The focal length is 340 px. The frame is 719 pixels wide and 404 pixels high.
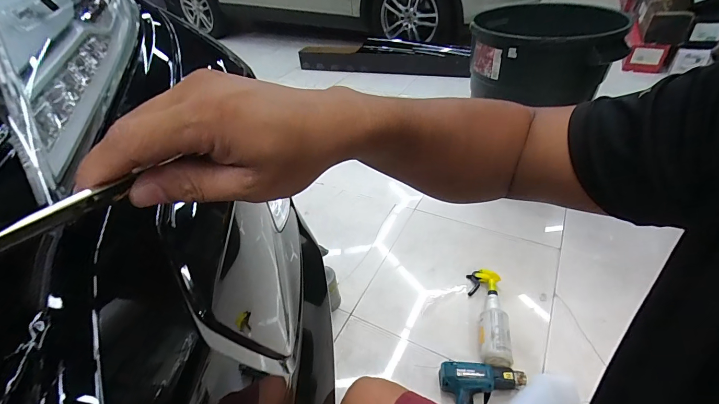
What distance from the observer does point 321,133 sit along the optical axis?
19.1 cm

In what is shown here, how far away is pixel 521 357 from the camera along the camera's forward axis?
98.4cm

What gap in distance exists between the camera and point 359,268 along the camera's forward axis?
1.267m

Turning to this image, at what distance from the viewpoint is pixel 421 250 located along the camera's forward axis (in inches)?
52.00

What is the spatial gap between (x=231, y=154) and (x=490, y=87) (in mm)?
1268

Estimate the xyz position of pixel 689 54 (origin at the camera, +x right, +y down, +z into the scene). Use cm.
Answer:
(198.0, -88.4, 203.0)

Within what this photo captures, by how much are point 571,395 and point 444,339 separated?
0.346 metres

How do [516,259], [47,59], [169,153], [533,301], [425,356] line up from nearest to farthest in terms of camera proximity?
[169,153], [47,59], [425,356], [533,301], [516,259]

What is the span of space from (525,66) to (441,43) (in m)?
1.457

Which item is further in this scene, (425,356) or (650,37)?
(650,37)

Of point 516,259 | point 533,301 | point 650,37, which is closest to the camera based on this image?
point 533,301

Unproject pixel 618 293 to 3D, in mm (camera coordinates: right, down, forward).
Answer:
(864, 303, 1128)

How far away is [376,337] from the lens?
3.566 feet

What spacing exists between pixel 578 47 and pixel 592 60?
10.6cm

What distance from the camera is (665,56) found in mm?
2058

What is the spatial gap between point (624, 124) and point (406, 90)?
2.663 m

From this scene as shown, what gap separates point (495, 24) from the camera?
1332mm

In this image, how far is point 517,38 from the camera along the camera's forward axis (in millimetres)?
1088

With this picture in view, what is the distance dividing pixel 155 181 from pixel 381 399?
51.1cm

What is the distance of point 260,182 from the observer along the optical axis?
0.177m

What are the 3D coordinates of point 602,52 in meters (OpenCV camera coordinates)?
(0.741, -0.456, 1.033)

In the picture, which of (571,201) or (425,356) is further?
(425,356)
